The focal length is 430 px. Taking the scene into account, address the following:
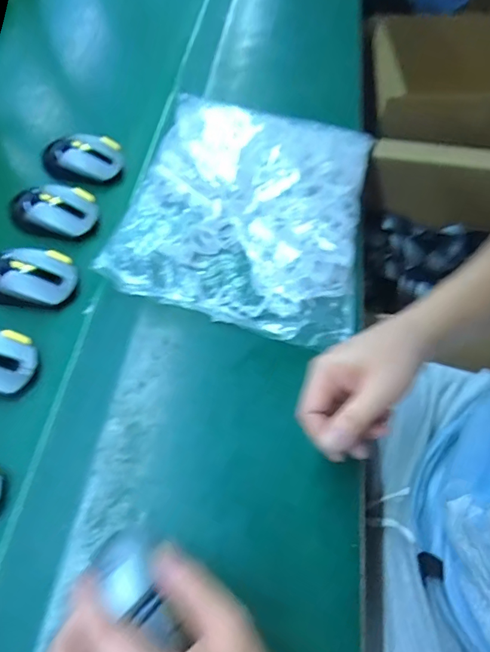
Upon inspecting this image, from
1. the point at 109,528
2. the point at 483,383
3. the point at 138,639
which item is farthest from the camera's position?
the point at 483,383

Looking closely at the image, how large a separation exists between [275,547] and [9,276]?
397 millimetres

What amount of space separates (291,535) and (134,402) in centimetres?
19.3

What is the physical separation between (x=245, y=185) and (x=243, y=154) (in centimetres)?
4.6

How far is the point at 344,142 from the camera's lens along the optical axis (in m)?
0.605

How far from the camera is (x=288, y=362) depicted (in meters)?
0.450

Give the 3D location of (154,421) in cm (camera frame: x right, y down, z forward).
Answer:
(-8.7, 9.3, 41.4)

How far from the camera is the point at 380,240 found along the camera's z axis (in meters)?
0.849

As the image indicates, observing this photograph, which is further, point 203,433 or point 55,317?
point 55,317

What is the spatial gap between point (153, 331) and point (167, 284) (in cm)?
5.7

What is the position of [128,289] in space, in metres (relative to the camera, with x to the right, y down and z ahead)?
(-0.127, -0.039, 0.476)

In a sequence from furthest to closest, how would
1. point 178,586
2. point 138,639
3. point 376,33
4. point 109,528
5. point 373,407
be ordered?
point 376,33 > point 109,528 > point 373,407 > point 178,586 > point 138,639

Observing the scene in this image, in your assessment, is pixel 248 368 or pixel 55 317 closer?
pixel 248 368

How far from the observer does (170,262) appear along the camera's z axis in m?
0.511

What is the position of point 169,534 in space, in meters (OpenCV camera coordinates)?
(-0.066, 0.181, 0.370)

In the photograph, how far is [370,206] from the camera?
87.4 centimetres

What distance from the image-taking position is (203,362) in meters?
0.453

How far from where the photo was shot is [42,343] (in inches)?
18.78

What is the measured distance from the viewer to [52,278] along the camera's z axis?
19.45 inches

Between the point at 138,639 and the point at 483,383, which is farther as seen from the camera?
the point at 483,383

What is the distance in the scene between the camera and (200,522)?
0.377m

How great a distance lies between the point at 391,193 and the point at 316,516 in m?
0.669

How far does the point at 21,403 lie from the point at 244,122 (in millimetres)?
461
